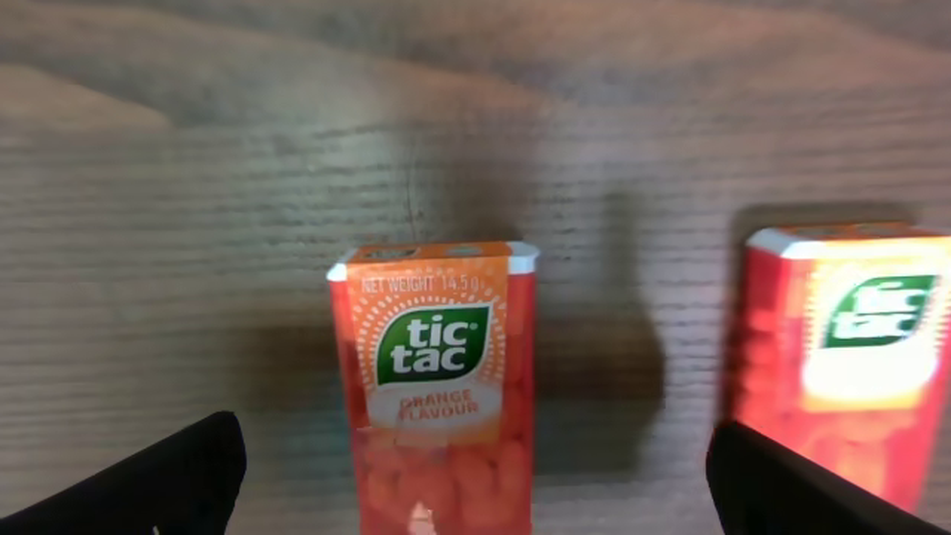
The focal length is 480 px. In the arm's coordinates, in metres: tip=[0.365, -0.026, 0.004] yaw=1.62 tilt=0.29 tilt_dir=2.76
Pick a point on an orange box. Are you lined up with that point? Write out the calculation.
Orange box: at (436, 370)
Where the gripper would land: (466, 447)
Error right in the picture: about -0.005 m
Error up in the picture: about 0.017 m
Picture right, in the arm's axes = (cos(yaw), sin(yaw)) = (cos(1.62), sin(1.62)) = (-0.049, 0.999)
Picture up, in the arm's axes = (-sin(yaw), cos(yaw)) = (-0.999, -0.049)
Move = error right * picture right + error up * picture up = -0.005 * (-0.049, 0.999) + 0.017 * (-0.999, -0.049) = (-0.017, -0.006) m
Target = tip + move = (0.365, -0.026) + (-0.017, -0.006) = (0.348, -0.032) m
Distance to move = sqrt((-0.017)^2 + (-0.006)^2) = 0.018 m
Lined up (within 0.02 m)? 0.018 < 0.02, so yes
